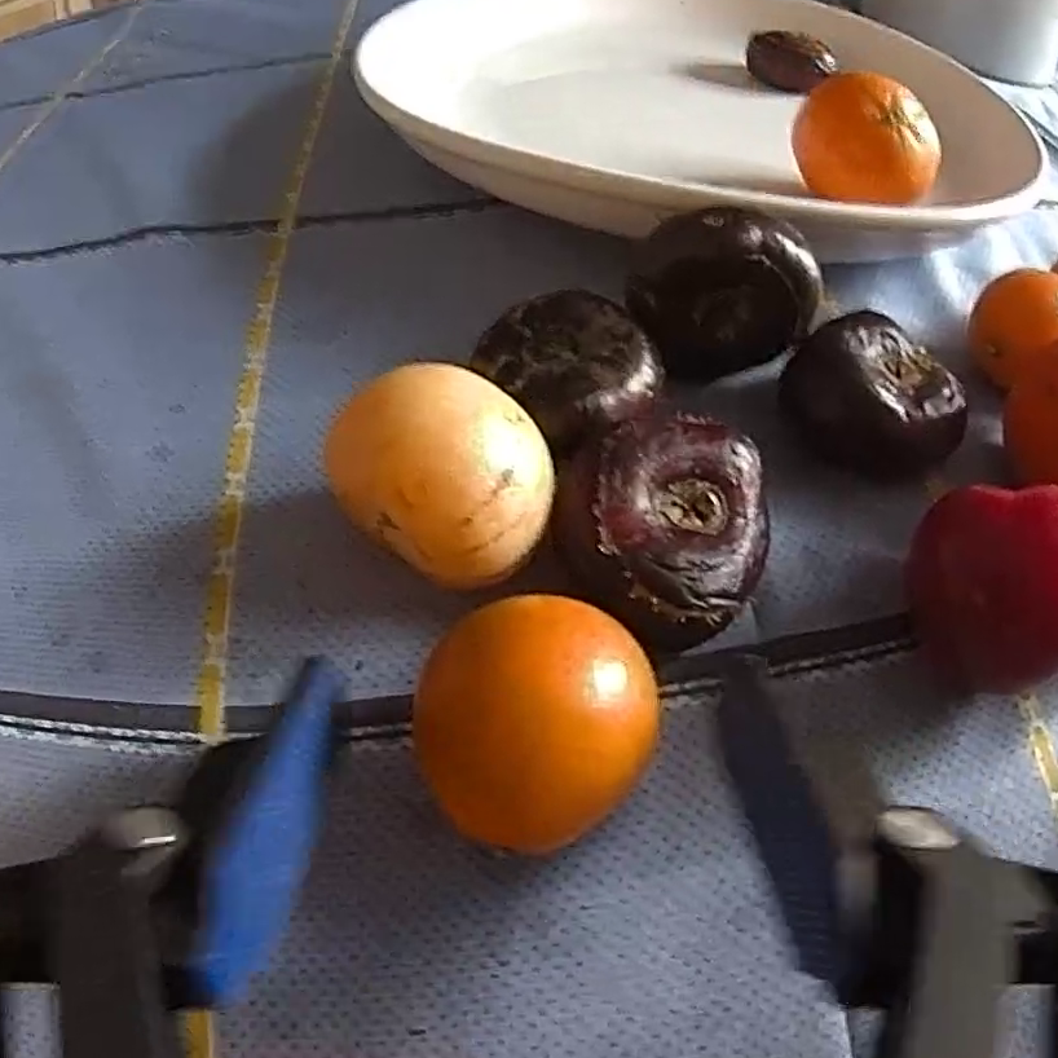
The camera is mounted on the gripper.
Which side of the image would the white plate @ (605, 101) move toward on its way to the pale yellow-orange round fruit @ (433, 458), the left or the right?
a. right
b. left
b.
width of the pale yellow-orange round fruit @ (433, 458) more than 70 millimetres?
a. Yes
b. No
b.
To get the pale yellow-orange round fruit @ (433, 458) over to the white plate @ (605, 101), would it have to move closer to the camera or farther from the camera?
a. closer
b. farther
b.
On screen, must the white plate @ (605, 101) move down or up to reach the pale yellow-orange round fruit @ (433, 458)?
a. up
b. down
b.
